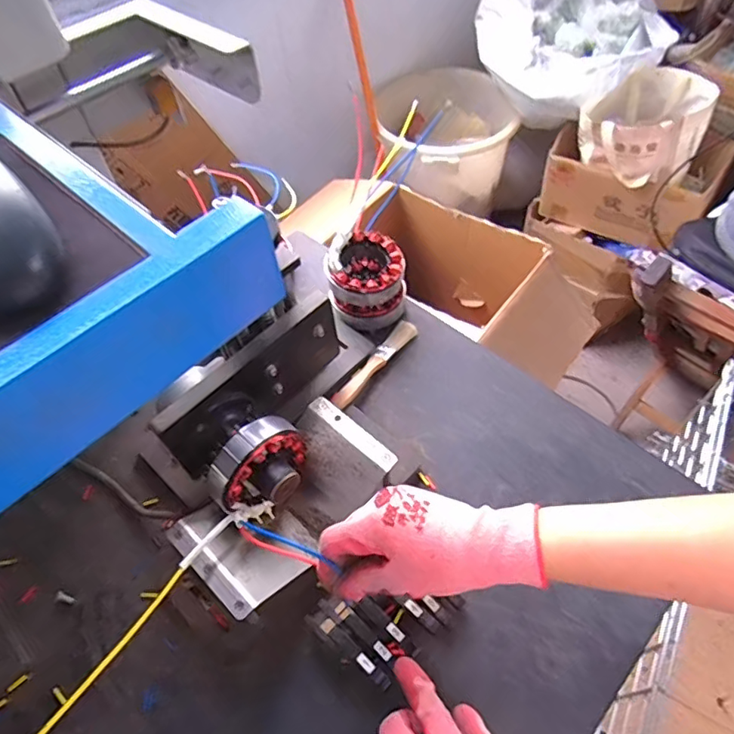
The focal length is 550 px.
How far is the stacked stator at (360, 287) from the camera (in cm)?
63.3
